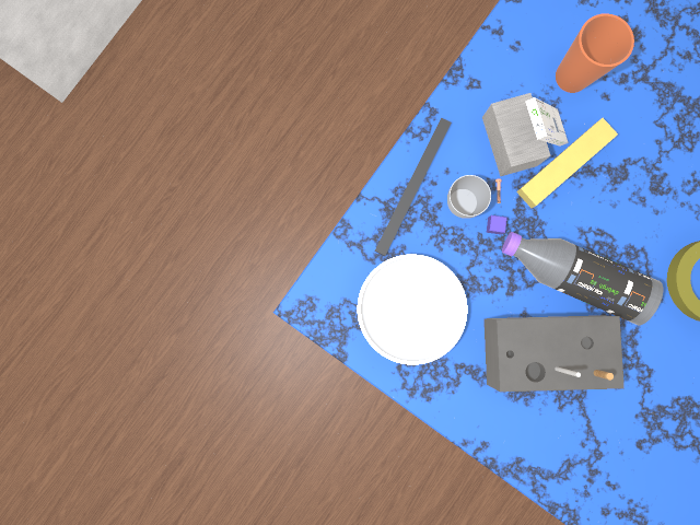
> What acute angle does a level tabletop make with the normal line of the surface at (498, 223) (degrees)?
90
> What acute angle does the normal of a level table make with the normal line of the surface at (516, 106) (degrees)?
0
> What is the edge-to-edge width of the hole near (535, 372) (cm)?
2.5
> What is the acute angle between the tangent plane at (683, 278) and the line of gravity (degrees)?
89
